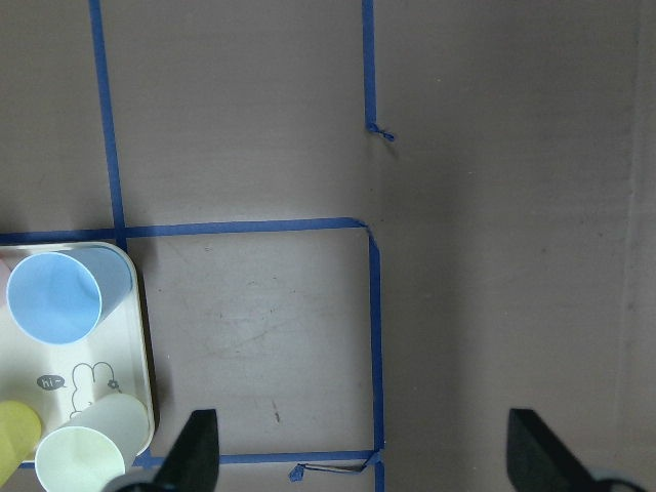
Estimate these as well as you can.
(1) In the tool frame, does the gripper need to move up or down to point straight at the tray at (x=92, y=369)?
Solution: Down.
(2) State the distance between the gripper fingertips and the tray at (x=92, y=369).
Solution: Around 407 millimeters.
